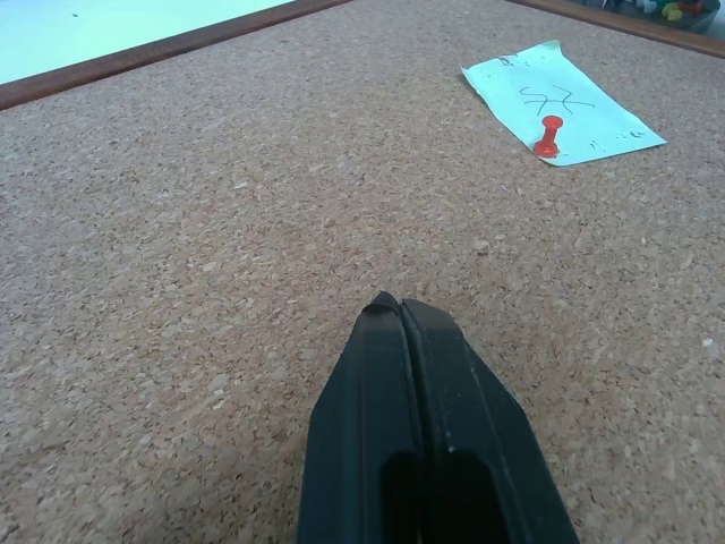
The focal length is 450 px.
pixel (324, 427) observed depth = 6.5 centimeters
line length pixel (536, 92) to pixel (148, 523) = 20.2 centimeters
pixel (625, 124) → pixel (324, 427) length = 17.6 centimeters
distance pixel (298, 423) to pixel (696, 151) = 17.3 centimeters
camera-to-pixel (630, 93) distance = 19.5 centimeters
